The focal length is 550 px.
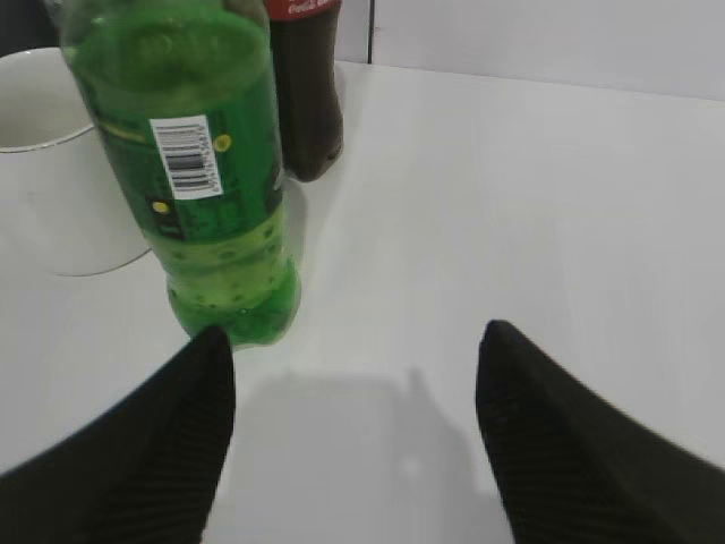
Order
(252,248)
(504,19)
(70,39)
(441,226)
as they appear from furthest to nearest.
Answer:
(504,19) > (441,226) > (252,248) > (70,39)

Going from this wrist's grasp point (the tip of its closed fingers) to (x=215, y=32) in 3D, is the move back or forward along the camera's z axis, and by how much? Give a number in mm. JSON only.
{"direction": "forward", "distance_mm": 43}

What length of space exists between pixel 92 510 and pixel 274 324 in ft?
0.617

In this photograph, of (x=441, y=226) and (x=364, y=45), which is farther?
(x=364, y=45)

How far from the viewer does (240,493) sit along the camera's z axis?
8.31 inches

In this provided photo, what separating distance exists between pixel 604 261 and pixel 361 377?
13.8 centimetres

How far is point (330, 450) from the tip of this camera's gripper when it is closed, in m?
0.114

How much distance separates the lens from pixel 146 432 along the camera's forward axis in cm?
7.9

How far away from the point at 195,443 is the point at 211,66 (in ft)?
0.369

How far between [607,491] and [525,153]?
0.291m

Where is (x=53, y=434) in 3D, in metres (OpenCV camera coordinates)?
(-0.123, 0.073, 0.222)

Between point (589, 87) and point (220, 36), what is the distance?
12.69 inches

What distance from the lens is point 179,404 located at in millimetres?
88

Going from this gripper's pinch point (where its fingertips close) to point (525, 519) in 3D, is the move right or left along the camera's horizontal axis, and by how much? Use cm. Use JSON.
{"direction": "right", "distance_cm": 2.9}

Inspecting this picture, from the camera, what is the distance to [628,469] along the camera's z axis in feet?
0.225

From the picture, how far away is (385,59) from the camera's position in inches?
16.80

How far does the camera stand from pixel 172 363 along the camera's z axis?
0.100 meters

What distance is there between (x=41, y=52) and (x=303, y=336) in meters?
0.204

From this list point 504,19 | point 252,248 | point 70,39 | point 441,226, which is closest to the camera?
point 70,39

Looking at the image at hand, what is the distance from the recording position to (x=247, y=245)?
21.7 cm

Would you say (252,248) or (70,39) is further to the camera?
(252,248)

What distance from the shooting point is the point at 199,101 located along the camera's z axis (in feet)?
0.543

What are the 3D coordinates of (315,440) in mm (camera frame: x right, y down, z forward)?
(-20, 76, 224)

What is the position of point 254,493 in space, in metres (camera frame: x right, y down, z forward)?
(-0.042, 0.091, 0.211)

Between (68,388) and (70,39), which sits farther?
(68,388)

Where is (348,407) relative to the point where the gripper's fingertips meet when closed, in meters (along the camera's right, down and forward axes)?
(-0.006, 0.040, 0.111)

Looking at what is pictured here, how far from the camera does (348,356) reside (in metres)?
0.246
